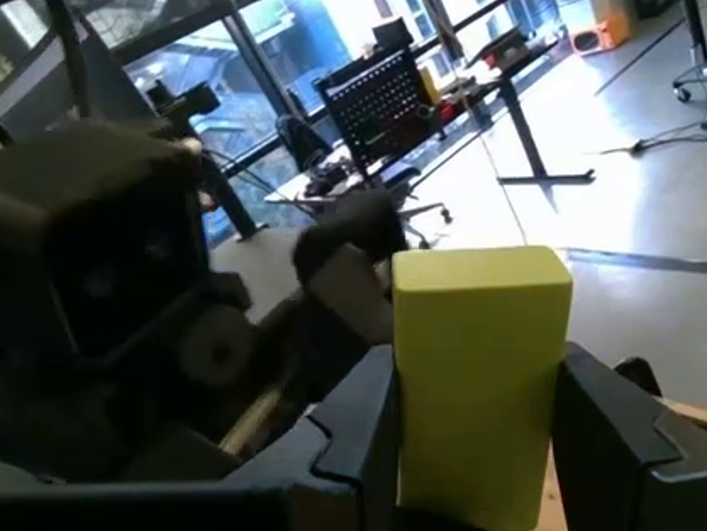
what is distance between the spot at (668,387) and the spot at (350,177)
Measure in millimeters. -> 1528 millimeters
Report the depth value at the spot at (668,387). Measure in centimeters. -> It's 163.4 centimeters away.
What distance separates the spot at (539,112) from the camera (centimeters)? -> The camera is 449.0 centimeters from the spot at (539,112).
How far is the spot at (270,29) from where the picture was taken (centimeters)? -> I'd estimate 376.6 centimeters.
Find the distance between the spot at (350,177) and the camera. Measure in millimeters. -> I'd say 2476 millimeters.
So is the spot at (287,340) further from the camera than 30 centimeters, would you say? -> Nope.
